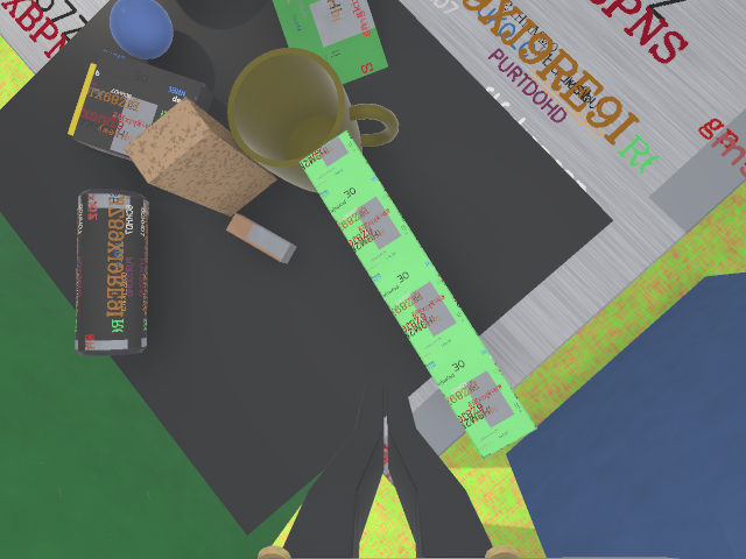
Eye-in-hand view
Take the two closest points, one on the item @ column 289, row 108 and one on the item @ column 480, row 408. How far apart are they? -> around 1.1 centimeters
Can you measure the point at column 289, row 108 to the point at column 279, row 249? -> around 11.3 centimeters
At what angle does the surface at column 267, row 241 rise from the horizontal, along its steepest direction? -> around 1°
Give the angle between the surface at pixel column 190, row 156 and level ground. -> around 89°
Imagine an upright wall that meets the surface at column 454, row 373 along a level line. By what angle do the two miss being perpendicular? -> around 0°
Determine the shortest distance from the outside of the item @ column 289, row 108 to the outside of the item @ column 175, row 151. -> around 0.6 centimeters
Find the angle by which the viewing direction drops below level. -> around 81°
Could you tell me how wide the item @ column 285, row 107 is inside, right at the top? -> around 7.1 centimeters
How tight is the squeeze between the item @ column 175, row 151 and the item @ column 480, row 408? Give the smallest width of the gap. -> around 6.6 centimeters
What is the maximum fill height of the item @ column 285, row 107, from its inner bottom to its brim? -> around 9.6 centimeters
